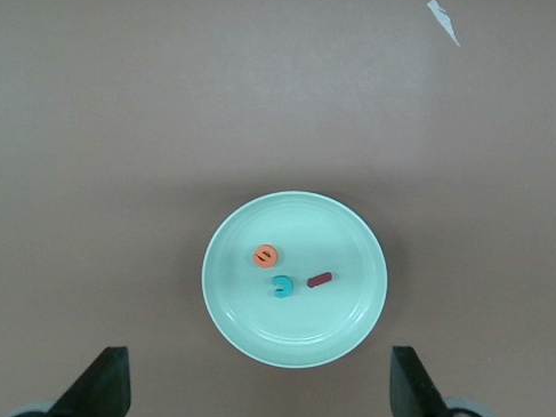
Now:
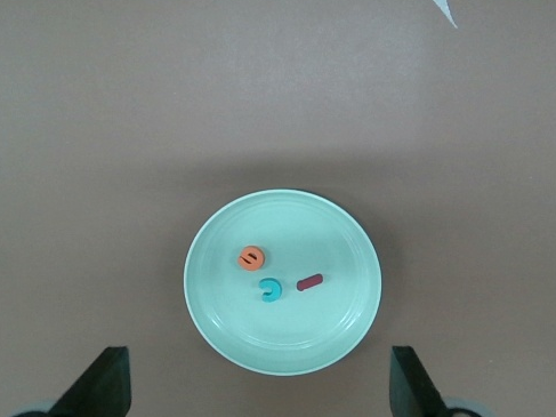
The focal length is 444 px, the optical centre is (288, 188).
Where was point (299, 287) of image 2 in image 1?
[310, 284]
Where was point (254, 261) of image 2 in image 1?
[267, 258]
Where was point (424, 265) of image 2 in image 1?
[427, 266]
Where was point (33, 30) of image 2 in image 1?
[70, 41]
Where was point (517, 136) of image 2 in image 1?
[515, 146]
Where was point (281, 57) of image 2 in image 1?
[297, 70]
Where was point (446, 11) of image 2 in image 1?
[450, 31]
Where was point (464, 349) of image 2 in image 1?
[464, 347]
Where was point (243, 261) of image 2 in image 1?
[258, 258]
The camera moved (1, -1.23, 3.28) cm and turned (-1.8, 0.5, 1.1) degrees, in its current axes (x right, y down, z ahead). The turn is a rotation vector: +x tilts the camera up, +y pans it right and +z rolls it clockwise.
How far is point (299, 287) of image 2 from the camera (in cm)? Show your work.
Match in image 1: (310, 284)
Lens distortion: small
Corrected for the turn = (310, 284) rotated by (1.8, -0.5, -1.1) degrees = (308, 269)
Disparity in y = 269 − 287 = -18 px
Pixels from centre = 269 − 188 = 81 px
Depth = (focal length × move down − pixels from centre × move ahead) / disparity = (444 × (-1.23) − 81 × 3.28) / (-18) = (-546.12 − 265.68) / (-18) = -811.8 / (-18) = 45.1 cm
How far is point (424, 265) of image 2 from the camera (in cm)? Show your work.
Match in image 1: (427, 266)
Lens distortion: small
Corrected for the turn = (427, 266) rotated by (1.8, -0.5, -1.1) degrees = (423, 249)
Disparity in y = 249 − 265 = -16 px
Pixels from centre = 249 − 188 = 61 px
Depth = (focal length × move down − pixels from centre × move ahead) / disparity = (444 × (-1.23) − 61 × 3.28) / (-16) = (-546.12 − 200.08) / (-16) = -746.2 / (-16) = 46.6 cm
